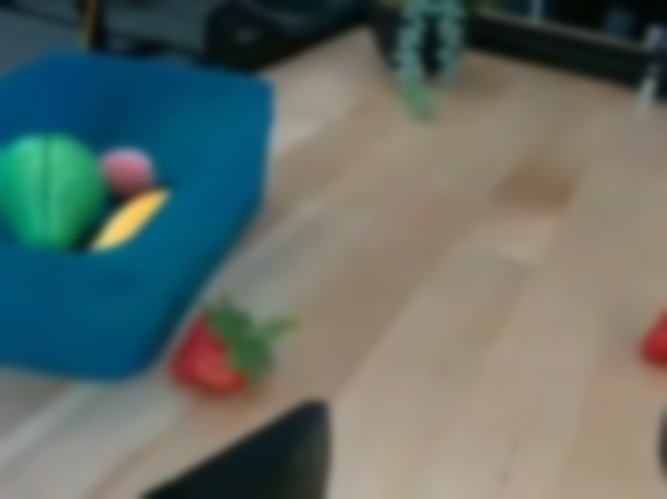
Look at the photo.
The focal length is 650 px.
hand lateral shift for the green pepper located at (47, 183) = 18.4 cm to the left
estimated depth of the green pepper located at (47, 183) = 29.7 cm
